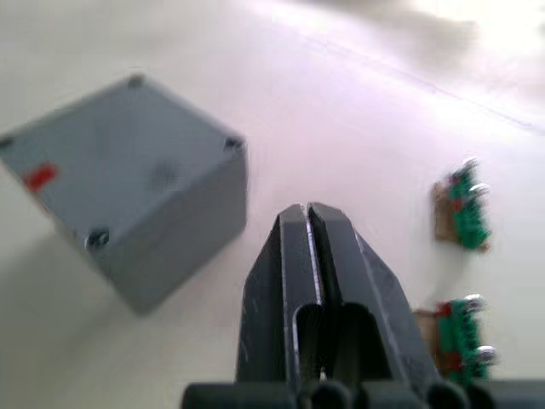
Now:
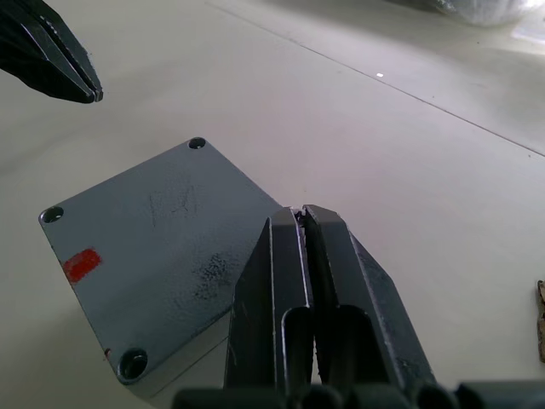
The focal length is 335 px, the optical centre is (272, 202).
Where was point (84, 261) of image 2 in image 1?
moved
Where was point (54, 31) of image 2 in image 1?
out of view
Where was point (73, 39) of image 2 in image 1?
out of view
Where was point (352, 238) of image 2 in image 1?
on the gripper
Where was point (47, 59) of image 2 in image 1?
out of view
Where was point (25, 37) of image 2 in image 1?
out of view
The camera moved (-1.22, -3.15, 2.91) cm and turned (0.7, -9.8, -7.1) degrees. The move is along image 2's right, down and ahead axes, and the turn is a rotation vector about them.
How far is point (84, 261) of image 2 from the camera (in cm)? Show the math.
Match in image 1: it moved, so can't triangulate
Depth by eye: about 10.7 cm
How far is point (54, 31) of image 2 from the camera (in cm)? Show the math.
Match in image 1: out of view, so can't triangulate
Depth by eye: about 13.4 cm
